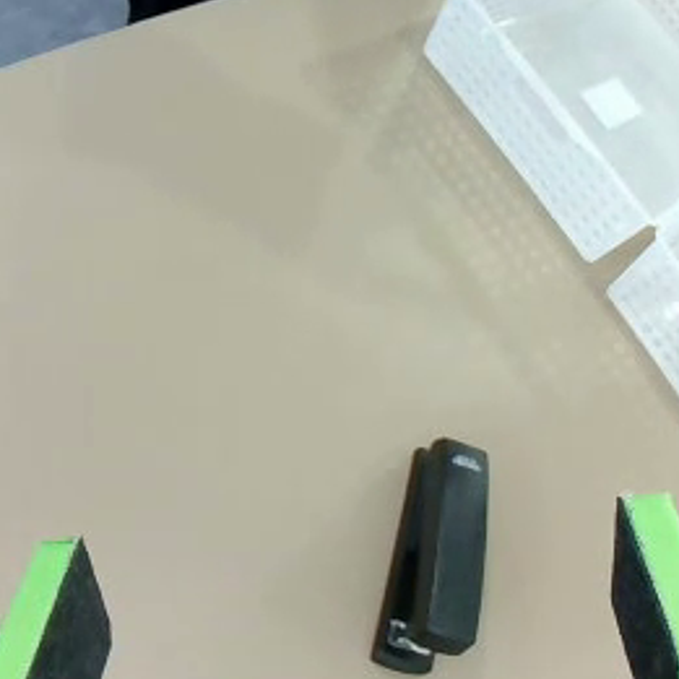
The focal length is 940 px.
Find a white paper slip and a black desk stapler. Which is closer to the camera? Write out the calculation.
White paper slip: at (610, 97), depth ≈ 69.8 cm
Black desk stapler: at (430, 604), depth ≈ 41.6 cm
Depths: 41.6 < 69.8
Closer: black desk stapler
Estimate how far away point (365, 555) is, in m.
0.47
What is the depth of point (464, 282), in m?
0.57
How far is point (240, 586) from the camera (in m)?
0.45
